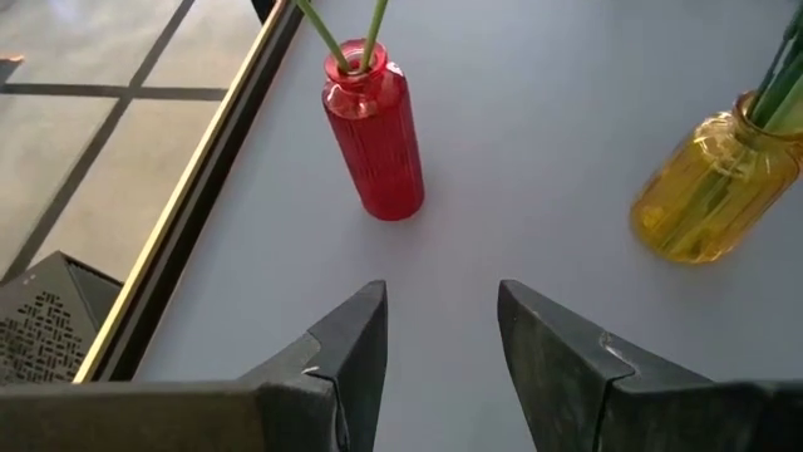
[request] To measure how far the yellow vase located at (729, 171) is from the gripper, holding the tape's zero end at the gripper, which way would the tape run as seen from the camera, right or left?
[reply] right
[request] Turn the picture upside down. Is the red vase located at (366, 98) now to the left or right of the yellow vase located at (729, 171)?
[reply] right
